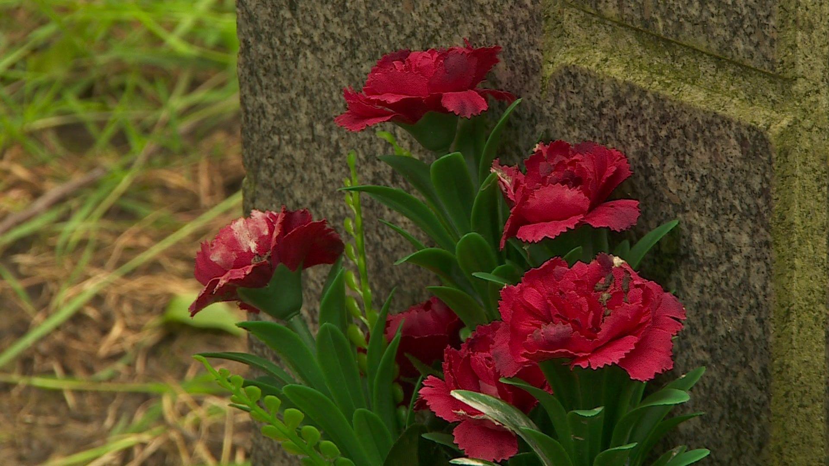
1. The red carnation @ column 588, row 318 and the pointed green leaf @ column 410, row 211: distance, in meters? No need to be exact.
Looks like 0.13 meters.
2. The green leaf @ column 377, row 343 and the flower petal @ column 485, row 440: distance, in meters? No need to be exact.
Looks like 0.09 meters.
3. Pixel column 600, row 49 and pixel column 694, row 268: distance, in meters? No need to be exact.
Looks like 0.10 meters.
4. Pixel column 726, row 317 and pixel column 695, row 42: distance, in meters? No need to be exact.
Looks like 0.11 meters.
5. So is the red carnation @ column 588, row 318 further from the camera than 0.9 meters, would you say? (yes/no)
No.
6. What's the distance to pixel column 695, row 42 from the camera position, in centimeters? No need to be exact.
Its depth is about 61 centimeters.
